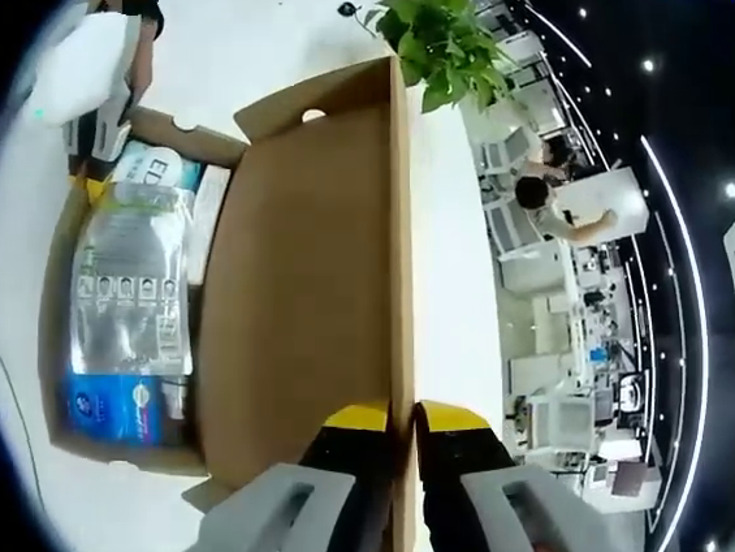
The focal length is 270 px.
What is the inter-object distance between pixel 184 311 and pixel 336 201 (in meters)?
0.15

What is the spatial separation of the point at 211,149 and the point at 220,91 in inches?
7.05

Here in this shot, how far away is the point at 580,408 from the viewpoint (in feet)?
4.11

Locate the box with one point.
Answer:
(57, 287)

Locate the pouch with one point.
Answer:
(130, 300)

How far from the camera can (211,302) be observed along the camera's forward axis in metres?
0.18

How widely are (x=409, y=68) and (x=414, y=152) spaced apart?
22.1cm

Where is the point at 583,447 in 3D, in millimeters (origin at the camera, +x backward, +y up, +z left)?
(-1147, -1180, -1427)

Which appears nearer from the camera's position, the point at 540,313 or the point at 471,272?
the point at 471,272

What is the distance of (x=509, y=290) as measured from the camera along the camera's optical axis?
2735 mm

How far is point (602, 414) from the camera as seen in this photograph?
1.71 metres

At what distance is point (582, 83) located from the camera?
9.937ft

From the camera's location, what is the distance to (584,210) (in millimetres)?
3348

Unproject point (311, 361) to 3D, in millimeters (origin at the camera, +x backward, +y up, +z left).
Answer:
(-139, -45, 30)

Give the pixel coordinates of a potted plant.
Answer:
(442,39)

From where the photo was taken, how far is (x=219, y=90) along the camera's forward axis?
11.47 inches

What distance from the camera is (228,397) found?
0.15 m

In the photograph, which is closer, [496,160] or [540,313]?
[496,160]

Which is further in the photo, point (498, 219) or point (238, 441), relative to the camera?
point (498, 219)

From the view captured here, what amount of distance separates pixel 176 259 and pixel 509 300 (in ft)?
10.02
